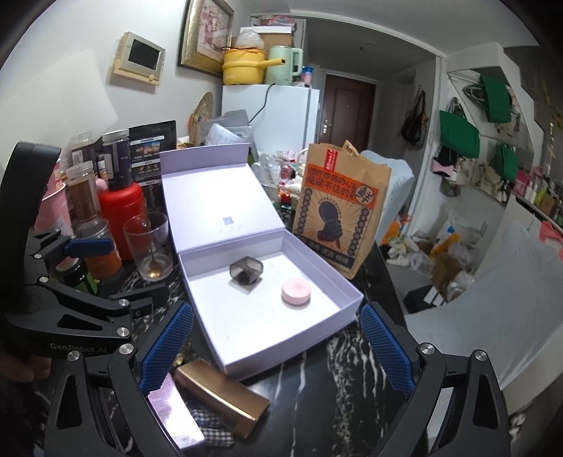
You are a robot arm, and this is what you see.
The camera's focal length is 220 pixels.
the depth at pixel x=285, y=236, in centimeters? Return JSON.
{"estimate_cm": 45.0}
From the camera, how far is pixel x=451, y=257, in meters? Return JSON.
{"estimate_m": 1.403}
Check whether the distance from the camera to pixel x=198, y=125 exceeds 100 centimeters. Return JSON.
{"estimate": false}
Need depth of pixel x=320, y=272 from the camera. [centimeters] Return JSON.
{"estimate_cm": 37.6}
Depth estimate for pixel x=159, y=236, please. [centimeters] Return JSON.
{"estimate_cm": 32.3}
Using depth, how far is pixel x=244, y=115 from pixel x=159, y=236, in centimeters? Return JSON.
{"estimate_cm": 49.6}
